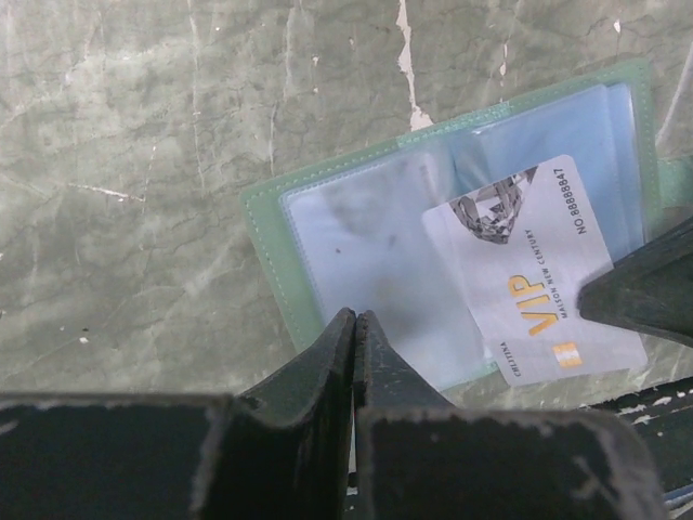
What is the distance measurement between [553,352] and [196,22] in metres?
0.169

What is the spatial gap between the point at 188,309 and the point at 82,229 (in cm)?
4.2

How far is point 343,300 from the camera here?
16.7 cm

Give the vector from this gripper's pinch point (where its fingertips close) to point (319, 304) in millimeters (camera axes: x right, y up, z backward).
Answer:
(-13, 2, -21)

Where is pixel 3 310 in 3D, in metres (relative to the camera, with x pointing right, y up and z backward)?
(-0.109, -0.016, -0.156)

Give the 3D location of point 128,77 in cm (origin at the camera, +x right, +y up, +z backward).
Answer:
(-6.6, 5.5, -14.6)

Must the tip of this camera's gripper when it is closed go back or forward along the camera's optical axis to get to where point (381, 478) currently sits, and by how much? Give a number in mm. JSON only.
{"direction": "back", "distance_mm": 119}

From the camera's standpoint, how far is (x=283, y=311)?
17.3 centimetres

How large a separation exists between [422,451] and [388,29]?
0.153 m

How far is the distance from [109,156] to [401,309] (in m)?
0.108

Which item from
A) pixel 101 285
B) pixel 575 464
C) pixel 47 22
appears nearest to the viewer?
pixel 575 464

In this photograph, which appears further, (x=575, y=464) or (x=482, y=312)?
(x=482, y=312)

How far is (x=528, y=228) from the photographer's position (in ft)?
0.514

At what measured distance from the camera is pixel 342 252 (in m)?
0.162

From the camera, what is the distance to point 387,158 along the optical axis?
162 millimetres

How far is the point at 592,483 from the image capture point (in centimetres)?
2.9

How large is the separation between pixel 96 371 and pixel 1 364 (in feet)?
0.093

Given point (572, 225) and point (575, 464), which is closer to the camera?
point (575, 464)

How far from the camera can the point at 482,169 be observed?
15.9 cm

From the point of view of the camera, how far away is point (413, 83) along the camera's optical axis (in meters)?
0.161

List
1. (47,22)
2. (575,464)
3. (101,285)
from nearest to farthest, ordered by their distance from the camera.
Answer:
(575,464), (47,22), (101,285)

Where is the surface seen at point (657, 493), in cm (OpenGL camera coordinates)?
(2.1, -1.6, -3.0)

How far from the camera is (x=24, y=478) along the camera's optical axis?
0.032 metres

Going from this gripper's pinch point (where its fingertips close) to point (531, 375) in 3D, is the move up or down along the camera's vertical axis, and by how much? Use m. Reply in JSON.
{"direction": "down", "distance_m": 0.028}

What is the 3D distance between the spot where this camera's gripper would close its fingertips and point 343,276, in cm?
2.0

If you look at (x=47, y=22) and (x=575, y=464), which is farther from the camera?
(x=47, y=22)
